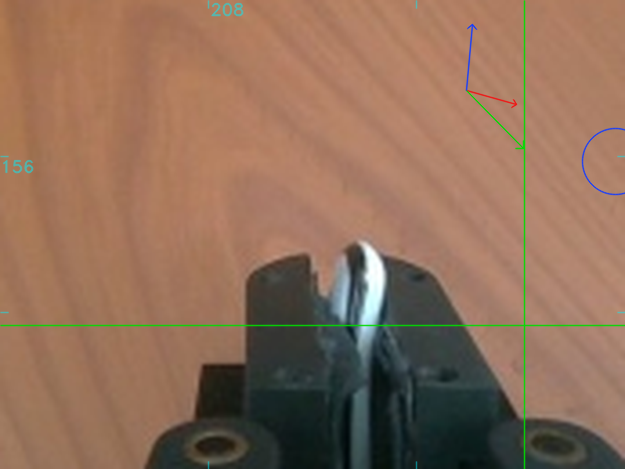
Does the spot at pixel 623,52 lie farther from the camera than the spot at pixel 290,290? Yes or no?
Yes

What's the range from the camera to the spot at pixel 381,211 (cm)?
15.5

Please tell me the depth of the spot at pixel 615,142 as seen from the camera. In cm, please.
15.6

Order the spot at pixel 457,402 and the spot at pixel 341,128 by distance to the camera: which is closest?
spot at pixel 457,402

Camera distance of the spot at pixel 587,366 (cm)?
14.1

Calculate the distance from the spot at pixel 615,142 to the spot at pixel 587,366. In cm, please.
4.5

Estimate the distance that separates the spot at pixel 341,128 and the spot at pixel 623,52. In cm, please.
5.8

